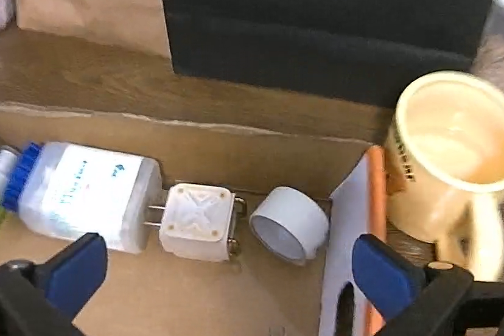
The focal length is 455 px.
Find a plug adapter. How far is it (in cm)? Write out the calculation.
Pixel: (198, 223)
Edge pixels: (193, 260), (202, 185)
Apparent size = √((202 - 193)² + (260 - 185)²) = 76 px
Actual size ≈ 5.0 cm
Distance = focal length × actual size / apparent size = 455 × 5.0 / 76 = 29.9 cm
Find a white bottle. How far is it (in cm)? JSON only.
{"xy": [88, 191], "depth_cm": 28.4}
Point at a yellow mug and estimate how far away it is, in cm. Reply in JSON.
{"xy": [456, 157], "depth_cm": 30.5}
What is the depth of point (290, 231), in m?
0.262
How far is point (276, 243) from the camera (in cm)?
28.8
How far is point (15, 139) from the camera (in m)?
0.338
